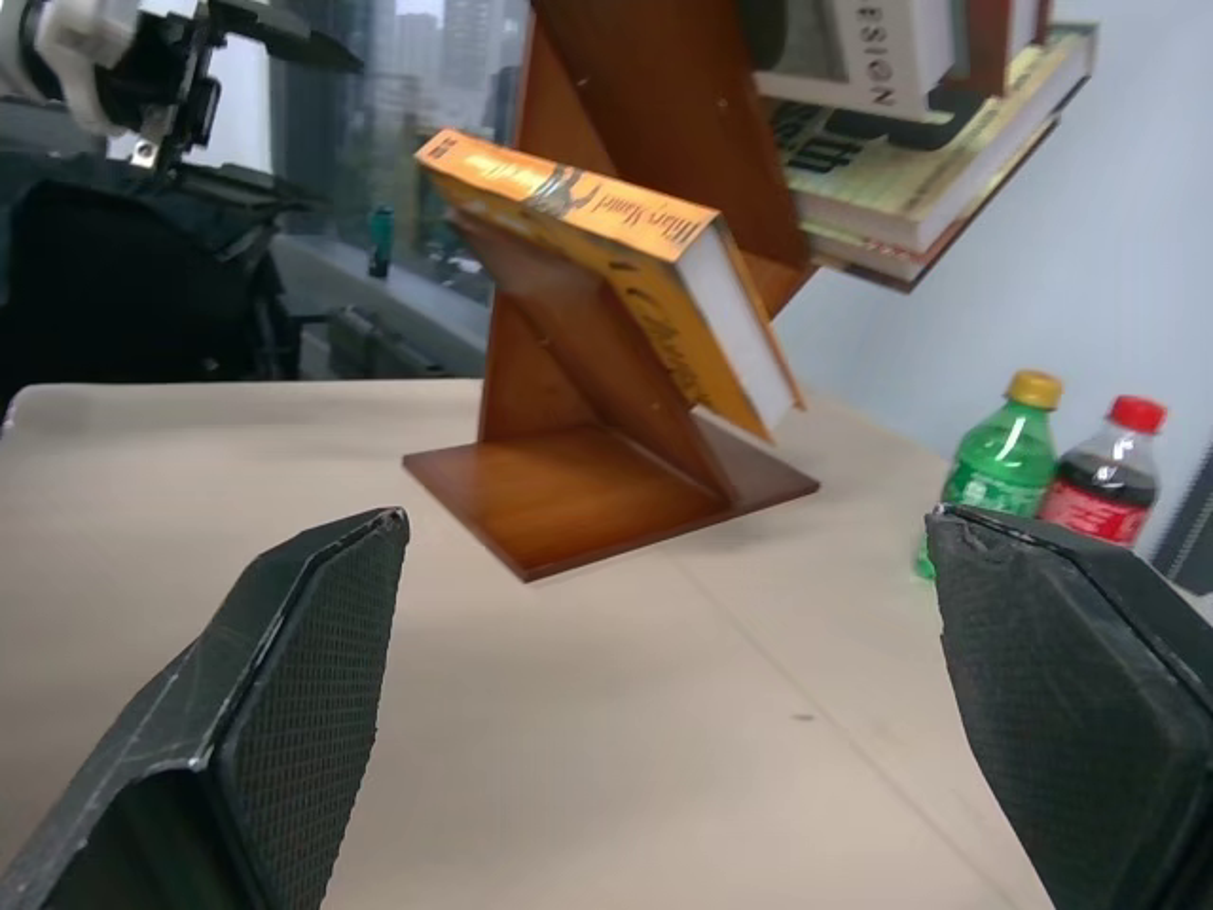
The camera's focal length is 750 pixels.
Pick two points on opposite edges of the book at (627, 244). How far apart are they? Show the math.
Physical size ~ 19.7 cm
Opposite edges: (513, 150), (795, 383)
Apparent size = sqrt((795 - 513)**2 + (383 - 150)**2) = 366 px
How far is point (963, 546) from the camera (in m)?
0.092
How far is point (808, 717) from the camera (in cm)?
37.0
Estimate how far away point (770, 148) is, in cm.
43.5
